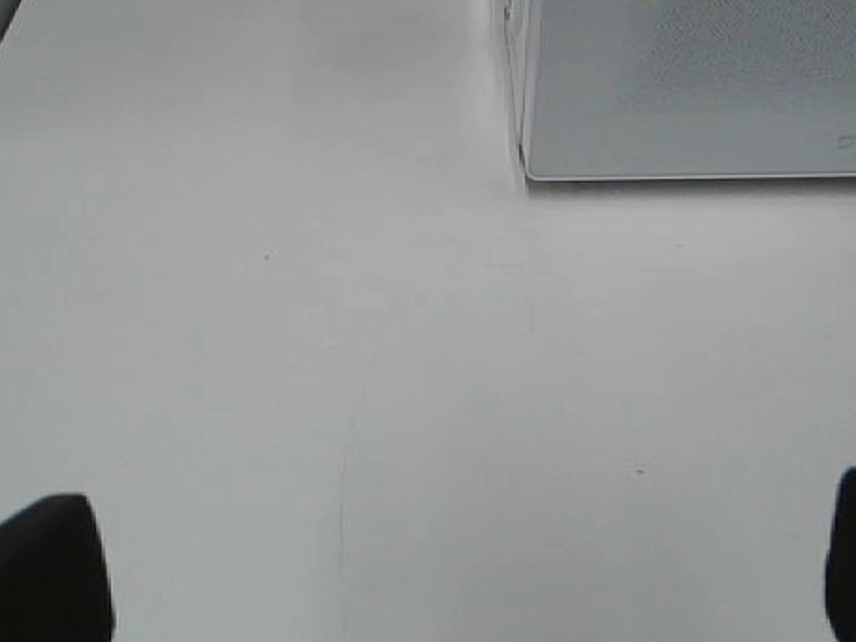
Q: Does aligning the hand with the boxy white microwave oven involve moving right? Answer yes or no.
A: Yes
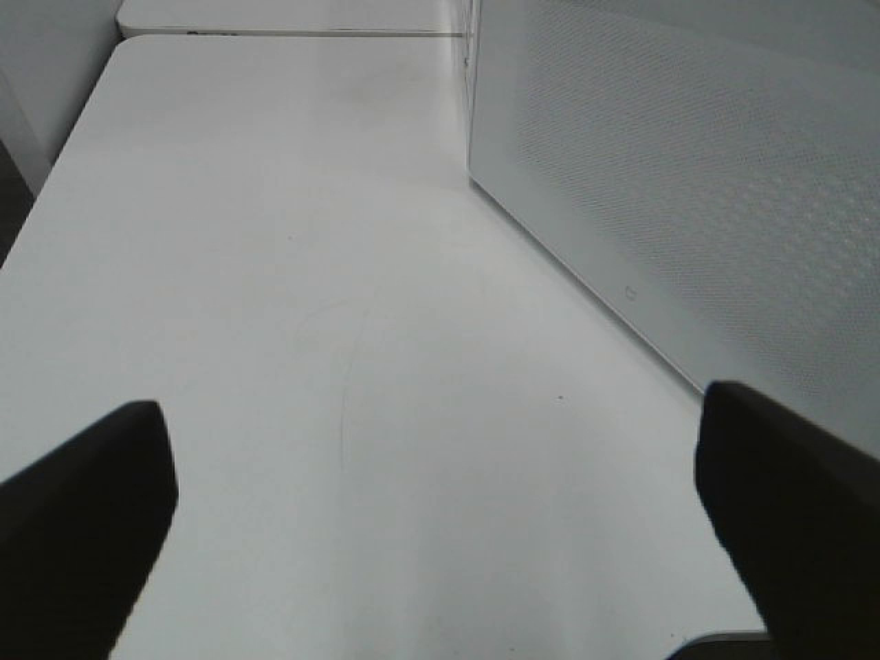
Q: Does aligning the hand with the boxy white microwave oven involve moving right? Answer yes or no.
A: Yes
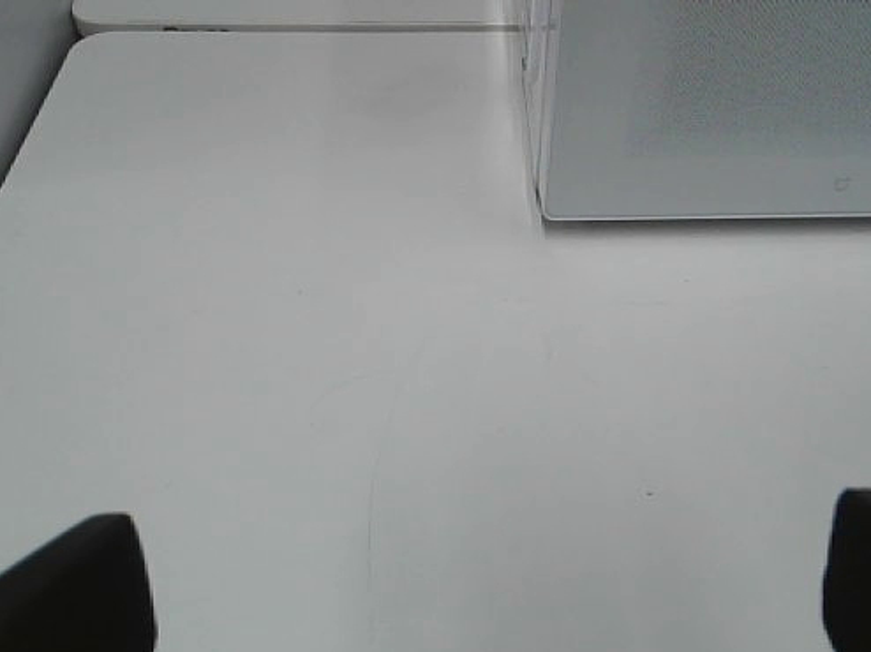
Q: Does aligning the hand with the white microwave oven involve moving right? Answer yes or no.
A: Yes
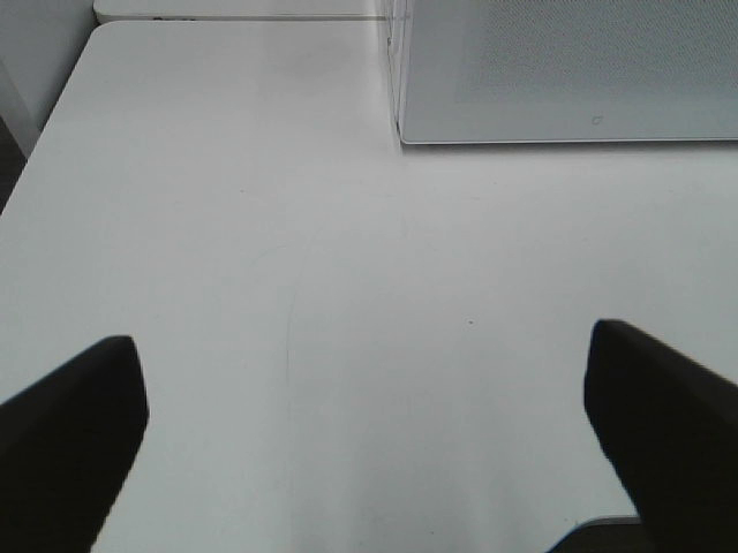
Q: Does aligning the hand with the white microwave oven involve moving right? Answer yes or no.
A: Yes
